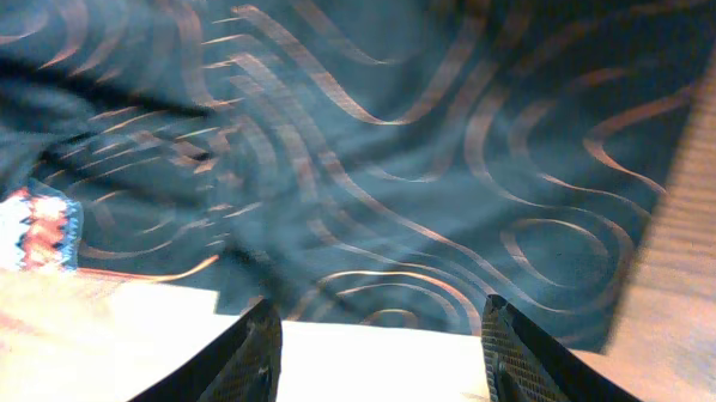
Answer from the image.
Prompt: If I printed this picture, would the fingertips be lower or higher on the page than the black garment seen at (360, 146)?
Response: lower

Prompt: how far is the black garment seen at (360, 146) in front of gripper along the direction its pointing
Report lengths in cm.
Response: 9.8 centimetres

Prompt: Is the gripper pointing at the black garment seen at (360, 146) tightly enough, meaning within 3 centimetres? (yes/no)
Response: yes

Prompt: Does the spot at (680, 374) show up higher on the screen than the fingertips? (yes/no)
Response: no

